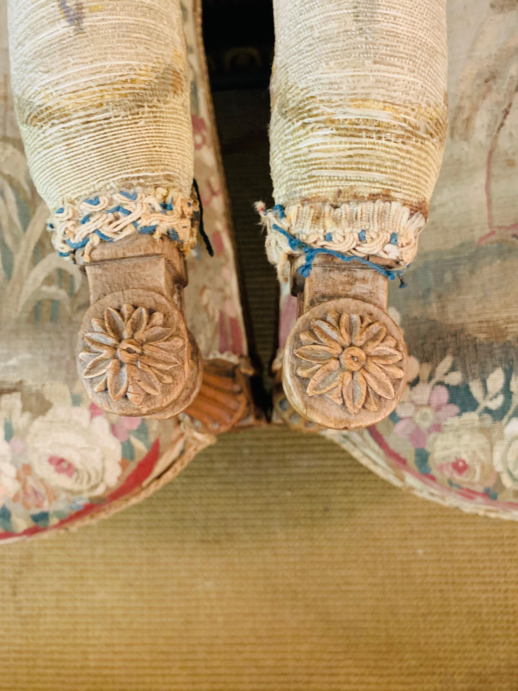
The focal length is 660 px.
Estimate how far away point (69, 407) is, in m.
0.355
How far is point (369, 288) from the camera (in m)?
0.267
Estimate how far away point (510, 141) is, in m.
0.374
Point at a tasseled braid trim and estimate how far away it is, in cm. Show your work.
Location: (342, 233)
Endpoints: (266, 230), (418, 233)
Span in pixels = √((418 − 266)² + (233 − 230)²) = 152 px
Actual span ≈ 6.1 cm
Distance = focal length × actual span ÷ span in pixels = 660 × 6.1 ÷ 152 = 26.5 cm
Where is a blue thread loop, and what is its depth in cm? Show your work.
Location: (332, 252)
Endpoints: (271, 226), (404, 281)
Span in pixels = √((404 − 271)² + (281 − 226)²) = 144 px
Actual span ≈ 5.8 cm
Distance = focal length × actual span ÷ span in pixels = 660 × 5.8 ÷ 144 = 26.6 cm
